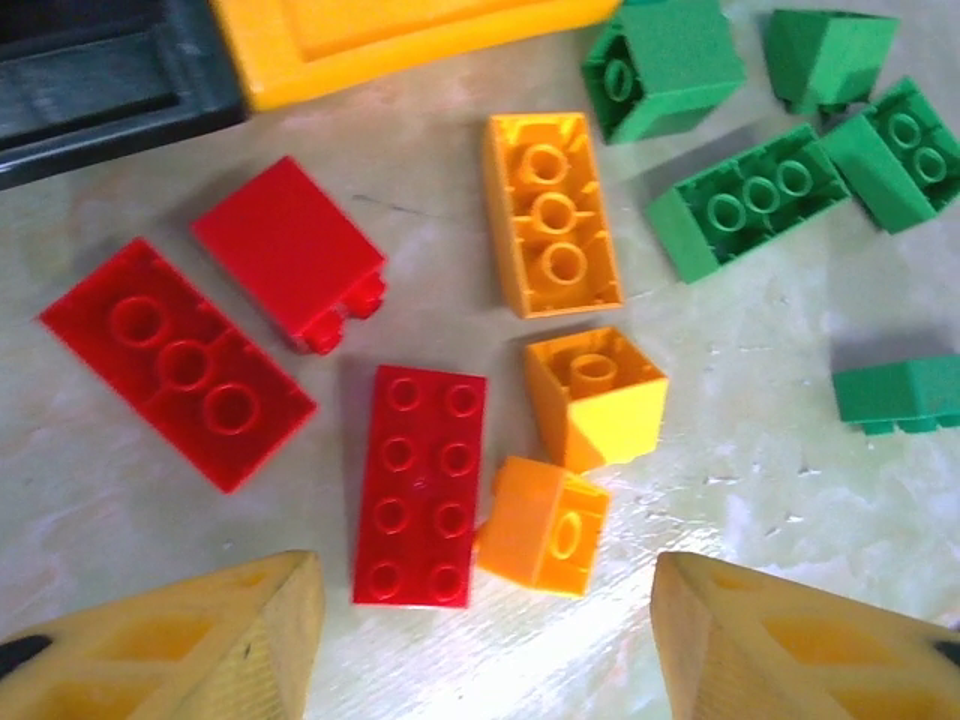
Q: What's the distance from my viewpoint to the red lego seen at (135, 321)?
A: 15.1 cm
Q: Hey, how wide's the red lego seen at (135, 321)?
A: 3.1 cm
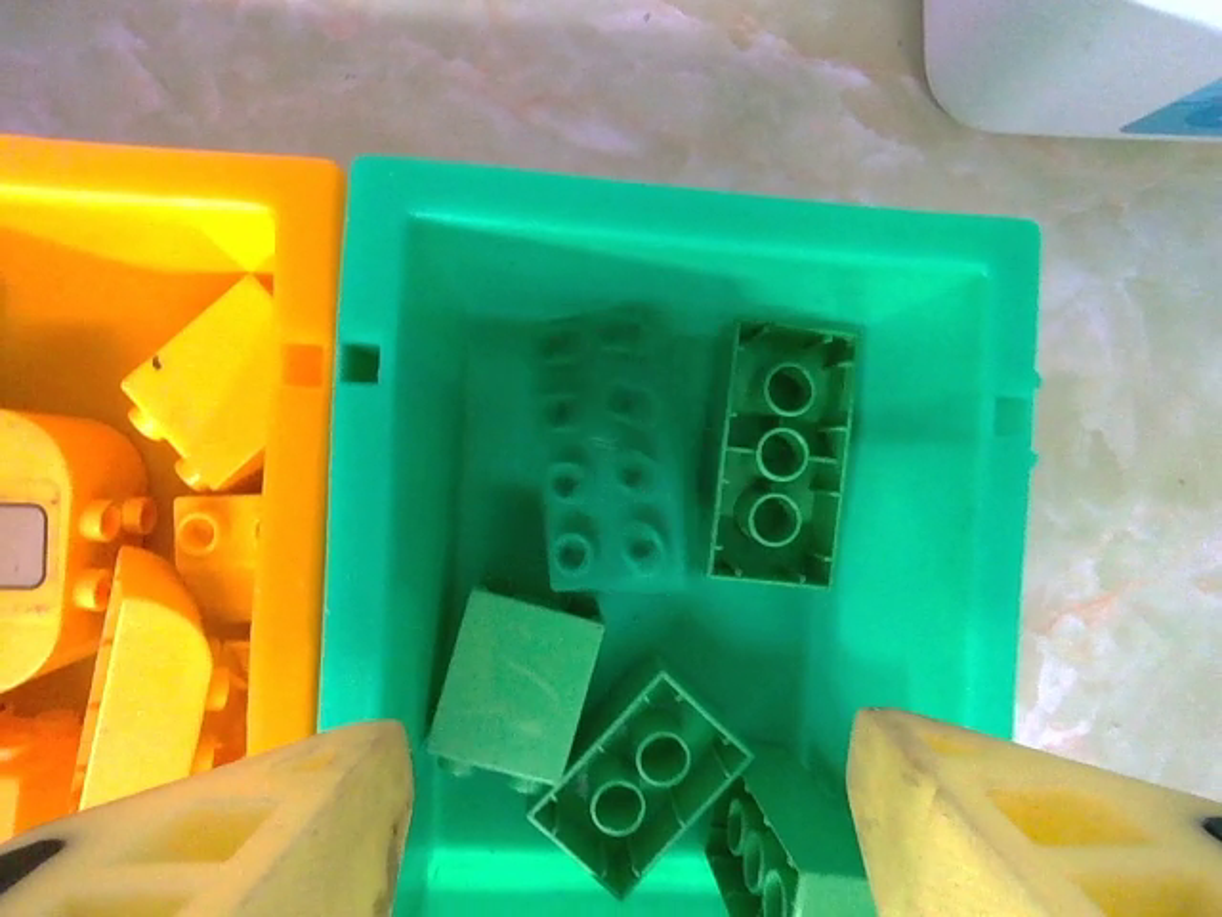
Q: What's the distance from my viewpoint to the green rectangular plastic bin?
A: 14.2 cm
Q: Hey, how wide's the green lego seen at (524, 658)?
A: 3.1 cm
